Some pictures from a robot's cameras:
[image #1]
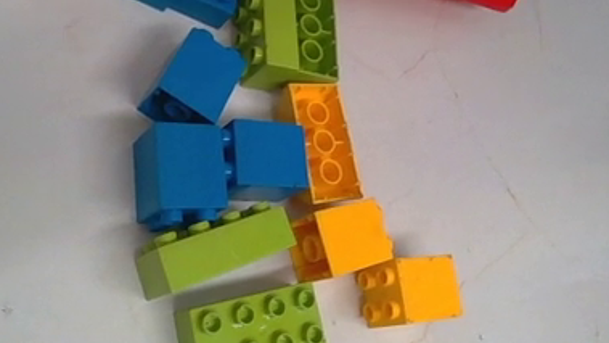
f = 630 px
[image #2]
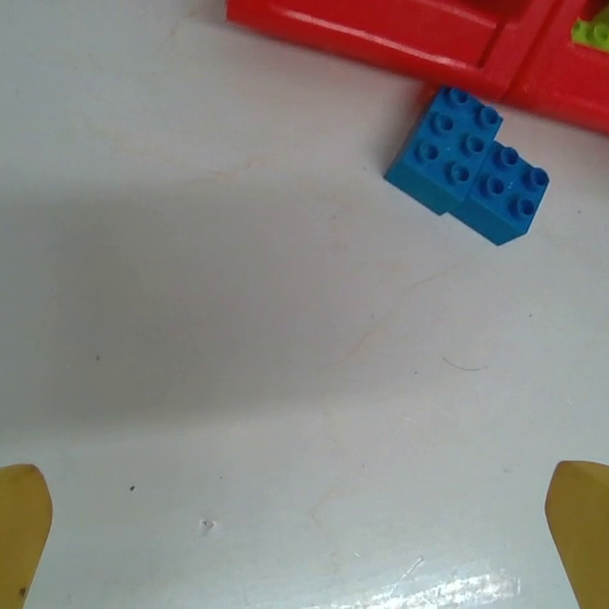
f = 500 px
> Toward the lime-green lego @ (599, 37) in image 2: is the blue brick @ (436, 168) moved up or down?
Up.
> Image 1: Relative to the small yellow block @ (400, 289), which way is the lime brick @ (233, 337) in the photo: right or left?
Left.
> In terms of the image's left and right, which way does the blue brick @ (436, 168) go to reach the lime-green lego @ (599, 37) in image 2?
Right.
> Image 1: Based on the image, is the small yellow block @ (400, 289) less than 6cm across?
Yes.
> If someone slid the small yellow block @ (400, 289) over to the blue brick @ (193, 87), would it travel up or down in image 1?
Up.
